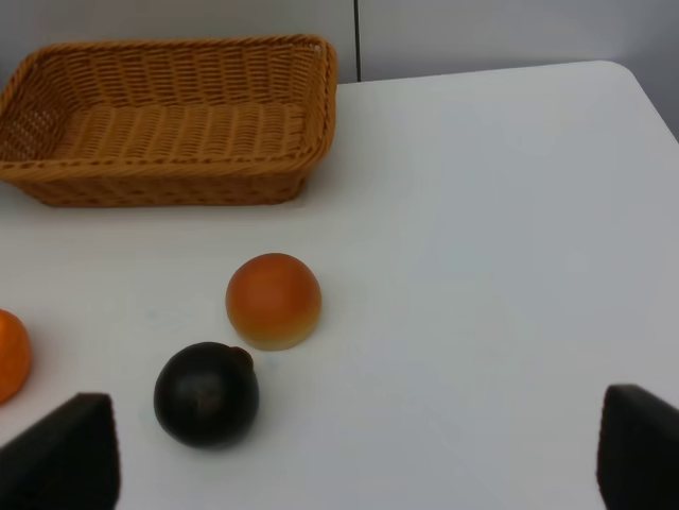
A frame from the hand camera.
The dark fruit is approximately 6.1 cm in width.
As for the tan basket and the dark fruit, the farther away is the tan basket.
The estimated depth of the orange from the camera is 42.0 cm.
